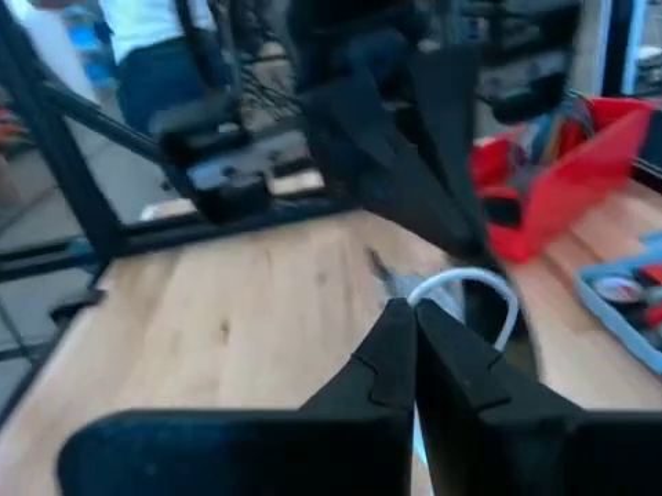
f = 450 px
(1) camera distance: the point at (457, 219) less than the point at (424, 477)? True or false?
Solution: true
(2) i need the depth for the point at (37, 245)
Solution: Roughly 687 mm.
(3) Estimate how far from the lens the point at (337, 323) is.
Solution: Looks like 429 mm.
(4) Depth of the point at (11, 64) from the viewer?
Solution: That's 517 mm.
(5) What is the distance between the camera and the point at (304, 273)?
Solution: Approximately 516 mm.
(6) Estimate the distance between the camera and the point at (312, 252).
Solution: That's 551 mm.
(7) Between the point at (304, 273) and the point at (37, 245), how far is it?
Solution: About 429 mm apart.
